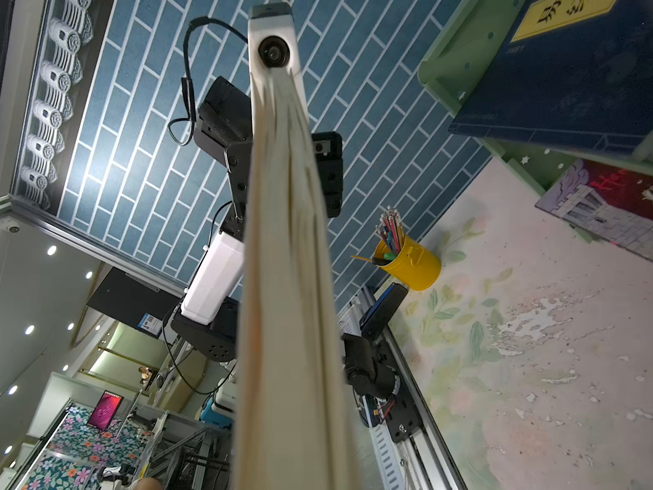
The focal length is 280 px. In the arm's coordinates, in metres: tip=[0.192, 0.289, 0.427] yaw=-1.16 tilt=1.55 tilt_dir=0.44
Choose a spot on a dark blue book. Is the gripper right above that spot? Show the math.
Dark blue book: pixel (580, 82)
Spot straight below the gripper: below the image
Error right in the image ≈ 0.196 m
Error up in the image ≈ 0.161 m
Image right, in the arm's axes = (cos(yaw), sin(yaw)) = (cos(-1.16), sin(-1.16)) = (0.399, -0.917)
Image up, in the arm's axes = (-sin(yaw), cos(yaw)) = (0.917, 0.399)
Move = error right * image right + error up * image up = 0.196 * (0.399, -0.917) + 0.161 * (0.917, 0.399) = (0.226, -0.115) m
New position = tip + move = (0.192, 0.289) + (0.226, -0.115) = (0.418, 0.174) m
Length of the move = sqrt(0.226^2 + (-0.115)^2) = 0.254 m
Lined up (within 0.02 m)? 0.254 >= 0.02, so no
